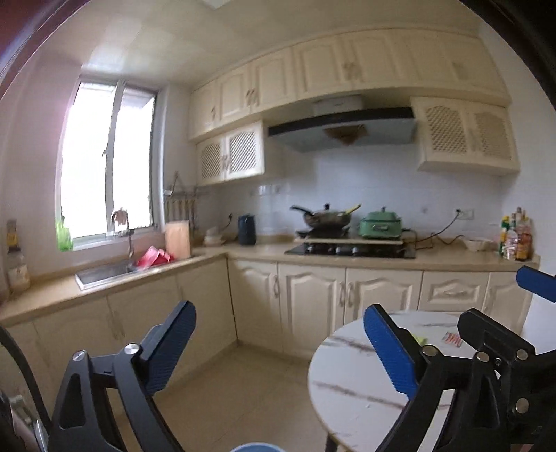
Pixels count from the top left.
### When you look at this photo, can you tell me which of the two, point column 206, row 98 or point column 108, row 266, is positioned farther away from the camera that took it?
Point column 206, row 98

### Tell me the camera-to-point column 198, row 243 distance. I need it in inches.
72.4 inches

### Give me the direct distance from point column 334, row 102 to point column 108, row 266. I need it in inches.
71.1 inches

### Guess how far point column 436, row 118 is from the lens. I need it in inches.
36.2 inches

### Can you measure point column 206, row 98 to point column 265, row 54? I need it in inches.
26.6 inches

